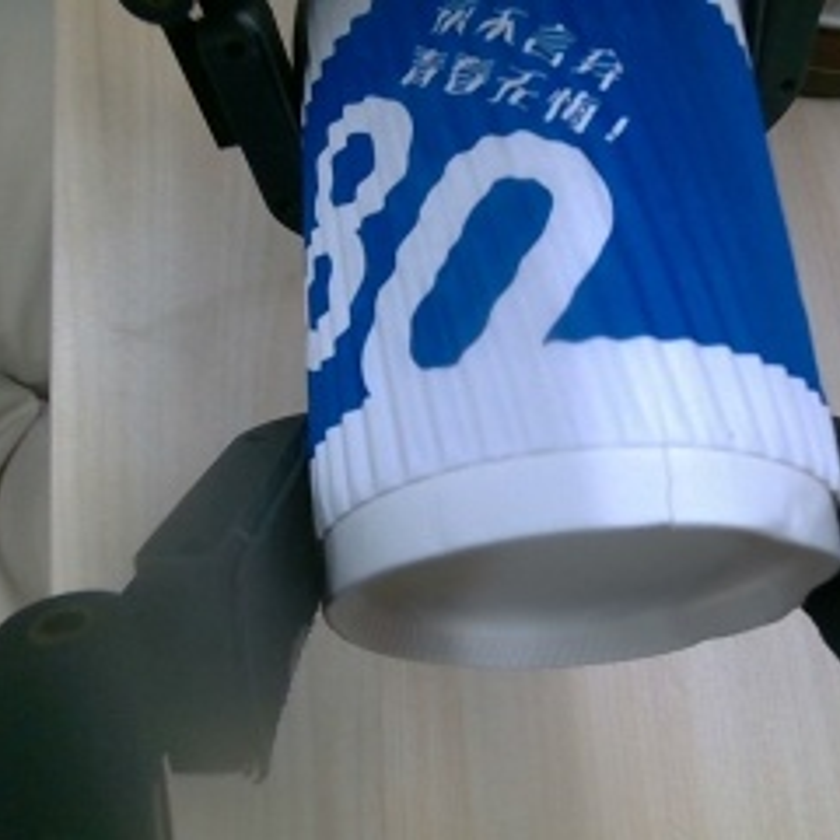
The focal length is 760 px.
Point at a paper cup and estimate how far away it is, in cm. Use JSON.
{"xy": [575, 470], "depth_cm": 6.1}
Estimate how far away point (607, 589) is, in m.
0.08
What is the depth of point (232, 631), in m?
0.07
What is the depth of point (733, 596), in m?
0.08
